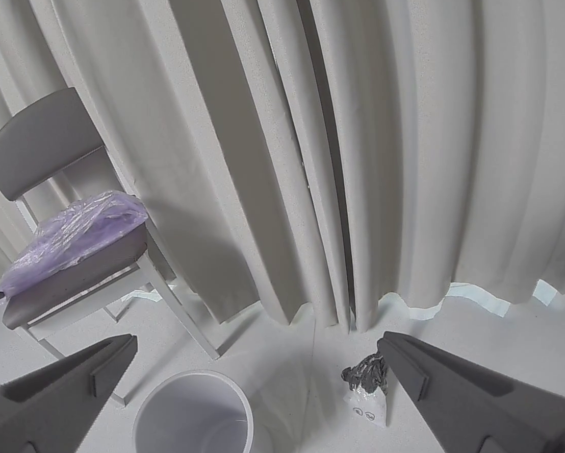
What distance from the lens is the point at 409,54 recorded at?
0.348 metres

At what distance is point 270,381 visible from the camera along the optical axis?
2.088ft

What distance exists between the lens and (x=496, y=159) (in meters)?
0.425

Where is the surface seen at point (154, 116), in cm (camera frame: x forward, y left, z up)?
(46.2, 25.4, 22.0)

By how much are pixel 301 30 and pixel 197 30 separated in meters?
0.165

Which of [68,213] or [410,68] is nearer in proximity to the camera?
[410,68]

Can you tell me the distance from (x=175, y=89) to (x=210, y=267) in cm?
45.1

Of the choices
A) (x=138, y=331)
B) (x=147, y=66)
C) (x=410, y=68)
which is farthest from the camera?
(x=138, y=331)

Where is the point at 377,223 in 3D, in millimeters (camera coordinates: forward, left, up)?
(497, -182, 5)

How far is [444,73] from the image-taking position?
335mm

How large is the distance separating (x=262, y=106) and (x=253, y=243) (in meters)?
0.287

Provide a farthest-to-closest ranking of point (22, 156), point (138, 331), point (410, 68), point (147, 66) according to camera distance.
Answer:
point (138, 331) → point (22, 156) → point (147, 66) → point (410, 68)

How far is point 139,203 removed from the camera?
50.7 centimetres

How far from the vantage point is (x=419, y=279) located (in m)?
0.620

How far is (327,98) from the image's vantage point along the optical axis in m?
0.384

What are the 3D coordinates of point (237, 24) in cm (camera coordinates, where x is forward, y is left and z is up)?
(30.0, 5.7, 27.9)

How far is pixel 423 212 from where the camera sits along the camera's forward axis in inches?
20.10

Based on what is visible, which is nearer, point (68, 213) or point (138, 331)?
point (68, 213)

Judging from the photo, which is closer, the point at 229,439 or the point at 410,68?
the point at 410,68

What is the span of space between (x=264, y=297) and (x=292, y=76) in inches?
21.85

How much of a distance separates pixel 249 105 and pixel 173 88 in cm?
16.8

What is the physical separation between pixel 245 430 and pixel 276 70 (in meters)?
0.734

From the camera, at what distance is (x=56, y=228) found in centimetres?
50.3
